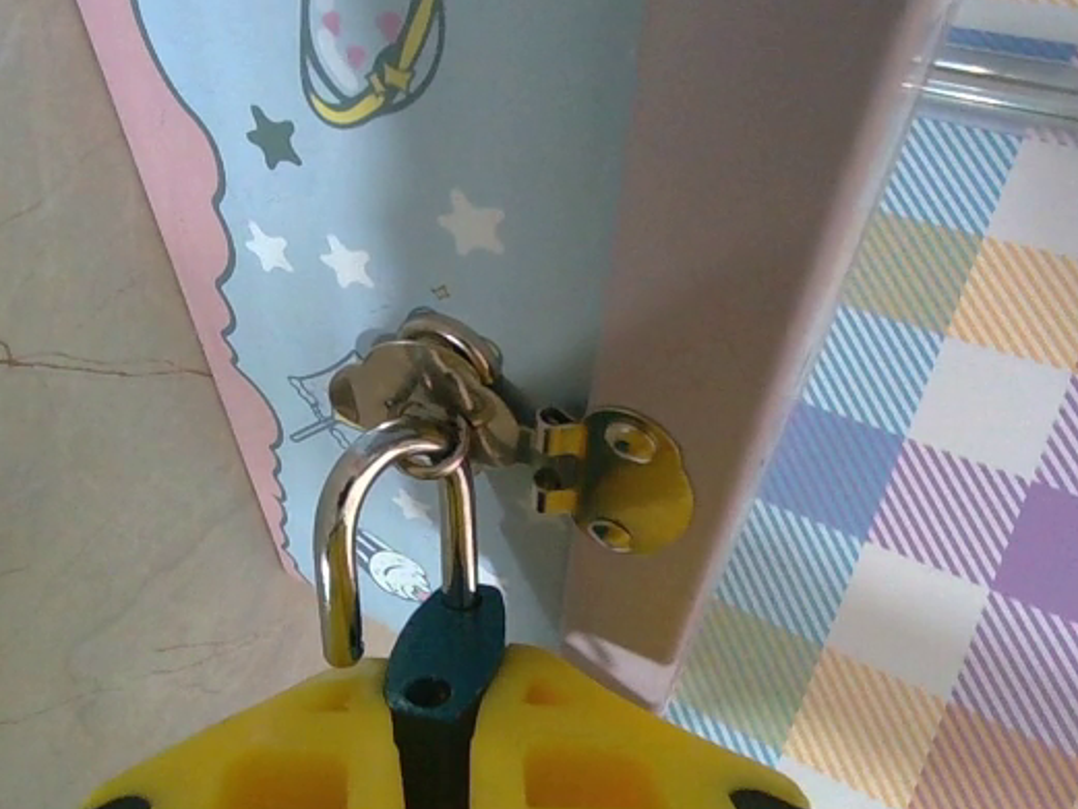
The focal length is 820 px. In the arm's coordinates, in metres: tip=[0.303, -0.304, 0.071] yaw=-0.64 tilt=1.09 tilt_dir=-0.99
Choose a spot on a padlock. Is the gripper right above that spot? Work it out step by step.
Padlock: pixel (450, 638)
Spot straight below the gripper: (98, 528)
Gap right in the image ≈ 0.005 m
Gap up in the image ≈ 0.006 m (as if seen from straight overhead; perspective puts the point's pixel below the landing spot)
Image right, in the arm's axes = (cos(yaw), sin(yaw)) = (cos(-0.64), sin(-0.64)) = (0.802, -0.597)
Image up, in the arm's axes = (-sin(yaw), cos(yaw)) = (0.597, 0.802)
Move = gap right × image right + gap up × image up = 0.005 × (0.802, -0.597) + 0.006 × (0.597, 0.802) = (0.008, 0.002) m
Goal = tip + move = (0.303, -0.304) + (0.008, 0.002) = (0.311, -0.302) m
Length of the move = √(0.008² + 0.002²) = 0.008 m
Lined up (within 0.02 m)? 0.008 < 0.02, so yes
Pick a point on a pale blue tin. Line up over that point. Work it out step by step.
Pale blue tin: pixel (460, 83)
Spot straight below the gripper: (98, 528)
Gap right in the image ≈ 0.021 m
Gap up in the image ≈ 0.062 m
Image right, in the arm's axes = (cos(yaw), sin(yaw)) = (cos(-0.64), sin(-0.64)) = (0.802, -0.597)
Image up, in the arm's axes = (-sin(yaw), cos(yaw)) = (0.597, 0.802)
Move = gap right × image right + gap up × image up = 0.021 × (0.802, -0.597) + 0.062 × (0.597, 0.802) = (0.054, 0.037) m
Goal = tip + move = (0.303, -0.304) + (0.054, 0.037) = (0.357, -0.267) m
Length of the move = √(0.054² + 0.037²) = 0.065 m
Lined up before moving (within 0.02 m)? 0.065 ≥ 0.02, so no
